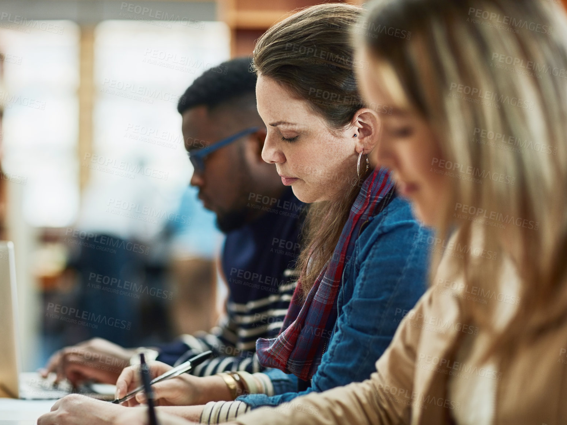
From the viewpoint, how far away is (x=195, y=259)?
4264mm

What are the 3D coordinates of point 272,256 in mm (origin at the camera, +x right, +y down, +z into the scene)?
(-30, 117, 1505)

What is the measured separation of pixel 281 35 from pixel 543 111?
0.54m

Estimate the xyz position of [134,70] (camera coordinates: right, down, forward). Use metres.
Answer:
(-1.50, -1.44, 5.70)

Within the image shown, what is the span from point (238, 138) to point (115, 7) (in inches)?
183

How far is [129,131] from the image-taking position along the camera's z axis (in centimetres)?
571

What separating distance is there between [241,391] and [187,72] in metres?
4.17

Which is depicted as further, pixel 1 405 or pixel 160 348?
pixel 160 348

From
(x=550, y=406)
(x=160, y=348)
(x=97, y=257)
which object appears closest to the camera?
(x=550, y=406)

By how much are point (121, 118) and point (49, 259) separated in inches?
61.1

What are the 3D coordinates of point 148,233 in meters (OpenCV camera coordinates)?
(-0.97, 0.15, 4.06)

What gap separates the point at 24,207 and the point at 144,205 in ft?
3.36

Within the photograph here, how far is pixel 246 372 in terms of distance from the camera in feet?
3.69

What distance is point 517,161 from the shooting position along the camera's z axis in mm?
576

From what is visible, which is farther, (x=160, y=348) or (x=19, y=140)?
(x=19, y=140)

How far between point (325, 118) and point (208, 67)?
0.75 metres

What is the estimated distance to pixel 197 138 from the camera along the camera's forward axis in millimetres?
1554

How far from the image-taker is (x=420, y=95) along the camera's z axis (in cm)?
61

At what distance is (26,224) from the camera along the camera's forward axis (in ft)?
13.9

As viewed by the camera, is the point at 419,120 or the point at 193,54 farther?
the point at 193,54

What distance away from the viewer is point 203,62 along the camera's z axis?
535cm

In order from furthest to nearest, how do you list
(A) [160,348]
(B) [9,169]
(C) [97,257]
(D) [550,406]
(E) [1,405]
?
(B) [9,169] > (C) [97,257] > (A) [160,348] > (E) [1,405] > (D) [550,406]

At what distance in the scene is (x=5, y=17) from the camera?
5397 millimetres
